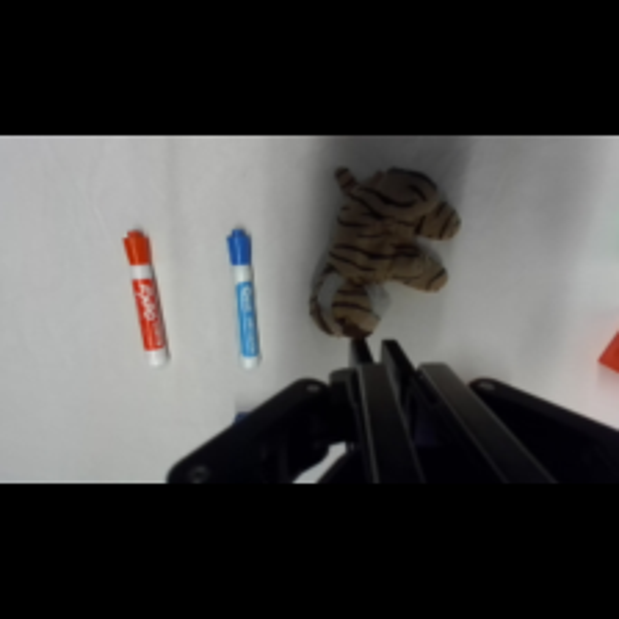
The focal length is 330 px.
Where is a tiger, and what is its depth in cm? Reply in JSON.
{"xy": [377, 247], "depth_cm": 23.9}
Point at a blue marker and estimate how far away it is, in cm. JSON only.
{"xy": [244, 297], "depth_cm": 29.0}
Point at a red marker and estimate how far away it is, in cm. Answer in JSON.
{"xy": [145, 297], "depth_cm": 29.7}
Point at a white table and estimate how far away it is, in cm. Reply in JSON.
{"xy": [526, 222], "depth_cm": 27.6}
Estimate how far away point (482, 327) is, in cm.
29.9
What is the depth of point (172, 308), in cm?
31.0
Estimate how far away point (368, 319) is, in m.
0.253
